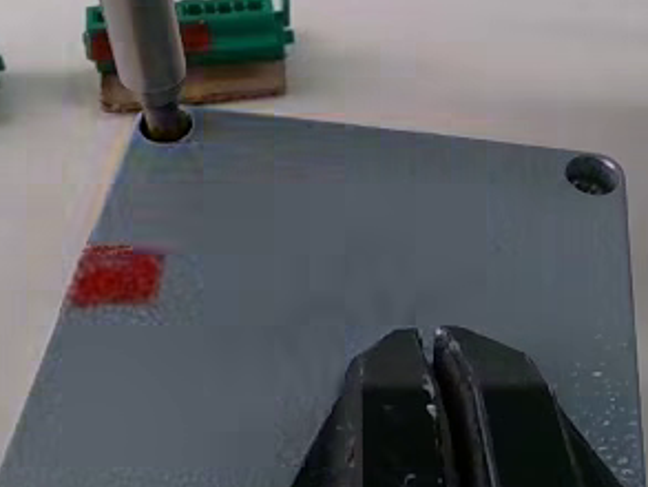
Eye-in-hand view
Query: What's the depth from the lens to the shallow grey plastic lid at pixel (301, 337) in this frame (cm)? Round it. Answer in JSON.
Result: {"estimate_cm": 11}
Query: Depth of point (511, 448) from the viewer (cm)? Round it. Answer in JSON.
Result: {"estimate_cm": 7}
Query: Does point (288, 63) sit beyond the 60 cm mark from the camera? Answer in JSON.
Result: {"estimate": false}
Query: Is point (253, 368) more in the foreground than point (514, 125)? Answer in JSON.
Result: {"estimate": true}
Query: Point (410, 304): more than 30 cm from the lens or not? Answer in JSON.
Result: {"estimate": false}
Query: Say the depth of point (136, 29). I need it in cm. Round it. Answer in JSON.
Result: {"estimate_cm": 12}
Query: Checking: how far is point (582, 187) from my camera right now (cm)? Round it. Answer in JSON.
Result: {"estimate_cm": 13}
